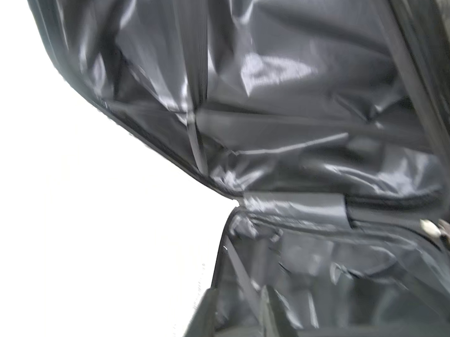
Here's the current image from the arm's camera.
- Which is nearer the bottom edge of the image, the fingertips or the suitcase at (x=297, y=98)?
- The fingertips
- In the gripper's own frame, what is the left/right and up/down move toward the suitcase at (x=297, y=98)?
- 6.5cm to the right; 5.9cm up
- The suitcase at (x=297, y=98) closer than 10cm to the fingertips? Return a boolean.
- False
